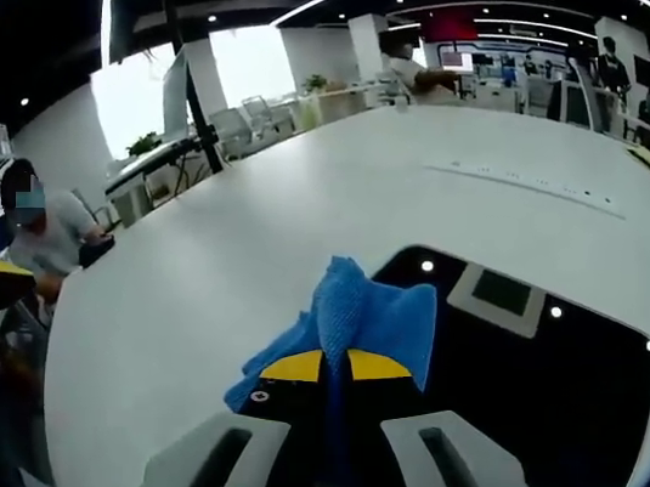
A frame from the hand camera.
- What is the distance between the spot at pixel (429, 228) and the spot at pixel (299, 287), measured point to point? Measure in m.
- 0.123 metres
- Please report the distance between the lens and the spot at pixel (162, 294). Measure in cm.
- 22.1 centimetres
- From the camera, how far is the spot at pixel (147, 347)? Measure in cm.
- 16.4 centimetres
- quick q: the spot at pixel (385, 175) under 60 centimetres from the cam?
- Yes
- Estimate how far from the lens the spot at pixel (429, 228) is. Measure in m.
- 0.215 metres
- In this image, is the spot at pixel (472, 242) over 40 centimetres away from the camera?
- No
